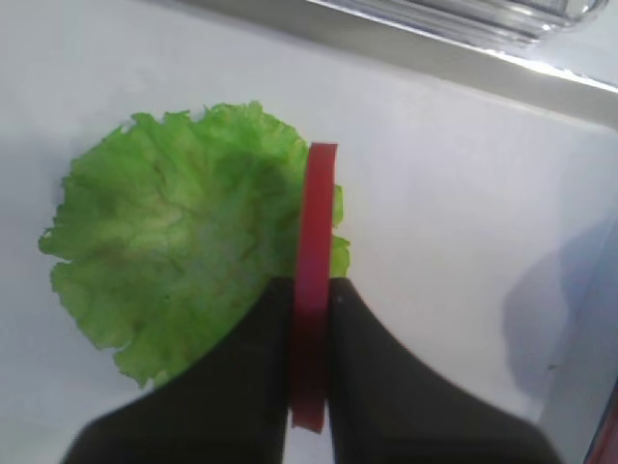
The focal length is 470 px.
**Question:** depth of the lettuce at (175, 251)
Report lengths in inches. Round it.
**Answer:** 8 in

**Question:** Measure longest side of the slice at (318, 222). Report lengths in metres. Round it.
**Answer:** 0.07 m

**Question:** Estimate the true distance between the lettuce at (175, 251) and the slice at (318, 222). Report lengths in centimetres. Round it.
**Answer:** 11 cm

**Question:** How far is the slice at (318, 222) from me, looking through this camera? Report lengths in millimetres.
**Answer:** 107 mm

